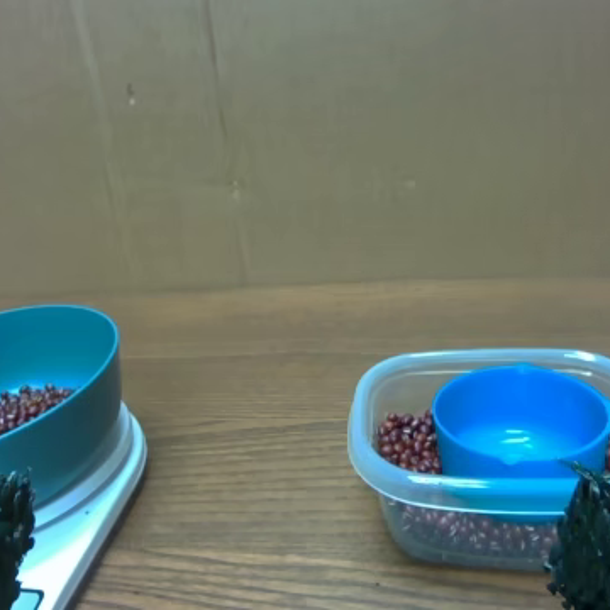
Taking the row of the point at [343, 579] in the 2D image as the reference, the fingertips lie above it.
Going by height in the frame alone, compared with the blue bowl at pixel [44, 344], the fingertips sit lower.
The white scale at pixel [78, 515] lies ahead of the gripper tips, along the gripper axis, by 162 mm.
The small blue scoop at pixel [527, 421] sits 264 mm from the gripper's fingertips.
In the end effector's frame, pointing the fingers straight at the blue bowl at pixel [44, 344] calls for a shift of 186 mm to the left and 119 mm down.
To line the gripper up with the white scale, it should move 130 mm to the left and 171 mm down.
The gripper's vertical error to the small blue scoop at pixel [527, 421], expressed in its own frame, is 125 mm down.
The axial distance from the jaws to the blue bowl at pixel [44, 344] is 271 mm.
